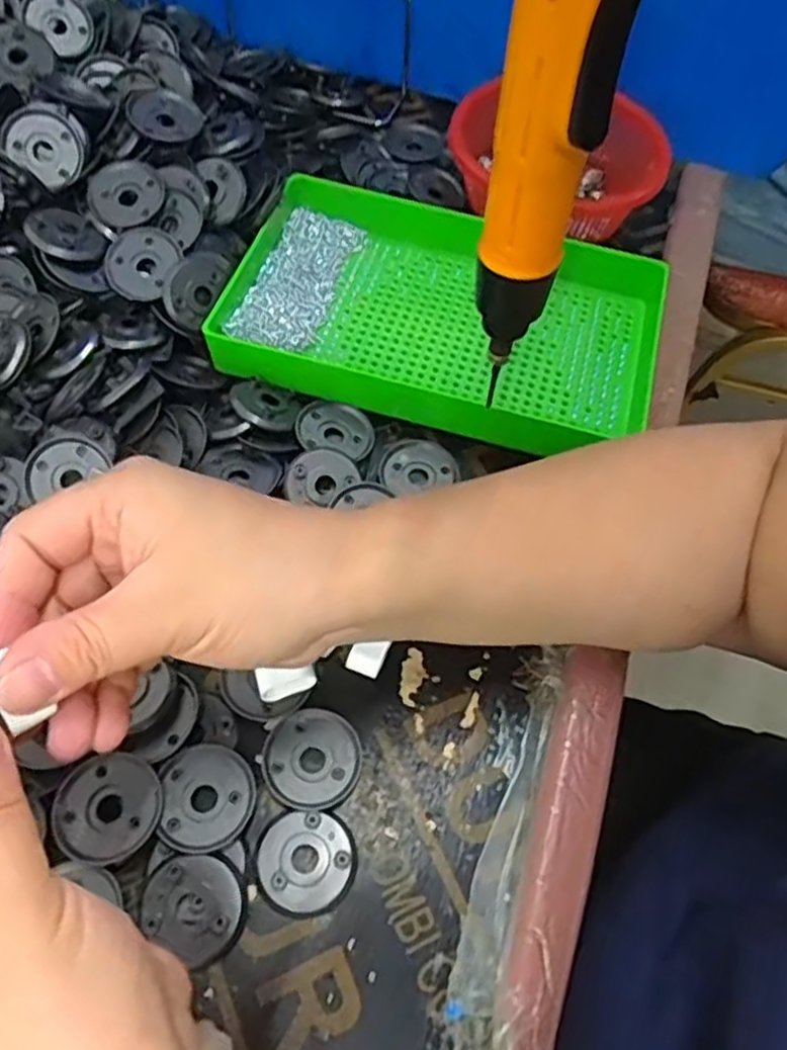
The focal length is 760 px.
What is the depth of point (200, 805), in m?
0.321
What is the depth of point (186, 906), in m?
0.300
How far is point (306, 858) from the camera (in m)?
0.316
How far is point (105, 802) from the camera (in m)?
0.313
